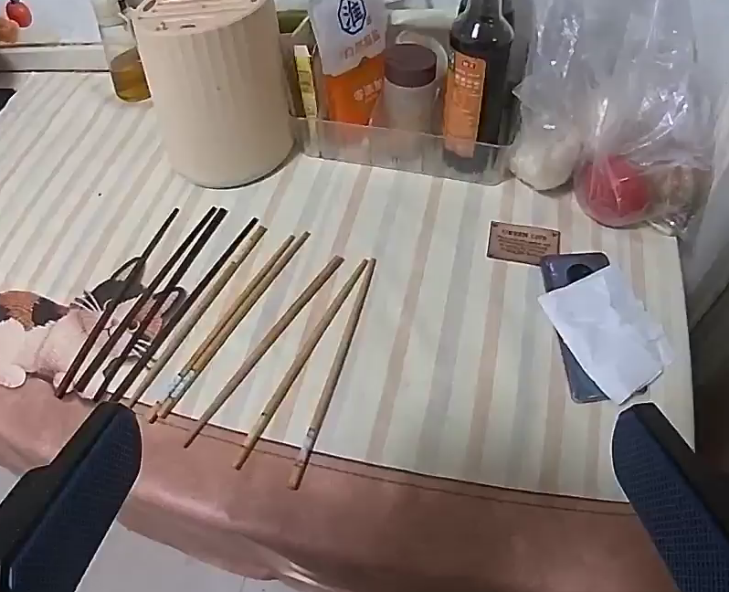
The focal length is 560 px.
The spot at pixel (350, 355) has a depth from the camera of 486 millimeters.
Seen from the camera, the spot at pixel (290, 416) lies at a depth of 456 millimeters.
In camera coordinates, the spot at pixel (684, 132) has a depth of 489 millimeters.
From the viewpoint of this photo, the spot at pixel (400, 344) is 489 millimeters away.
Straight-line distance, the spot at pixel (350, 355) to the spot at pixel (645, 325): 273 millimeters.
The spot at pixel (457, 331) is at a depth of 495 millimeters.
